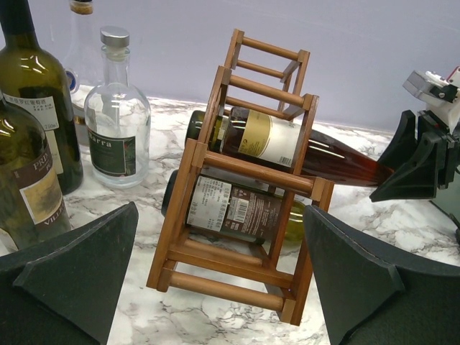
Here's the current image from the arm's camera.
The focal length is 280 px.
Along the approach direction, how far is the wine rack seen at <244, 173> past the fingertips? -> Approximately 75 millimetres
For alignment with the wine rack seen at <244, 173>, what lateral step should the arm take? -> Right: 17 millimetres
